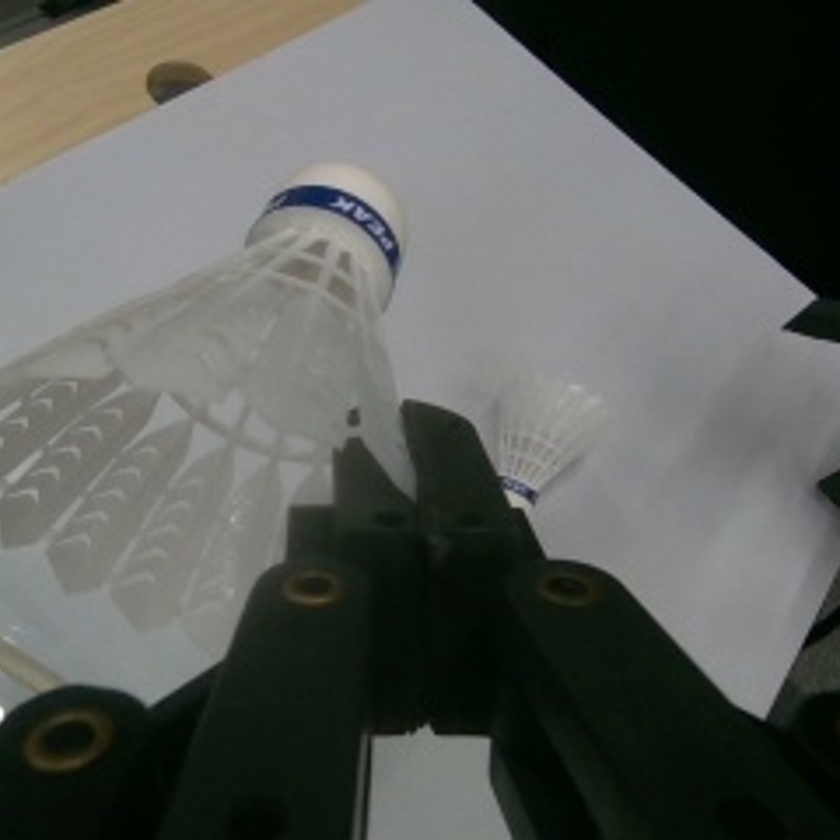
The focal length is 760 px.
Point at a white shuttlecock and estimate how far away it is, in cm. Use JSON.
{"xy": [551, 411], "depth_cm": 39.4}
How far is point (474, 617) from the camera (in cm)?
7.9
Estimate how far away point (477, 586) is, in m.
0.079
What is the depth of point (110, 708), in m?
0.061
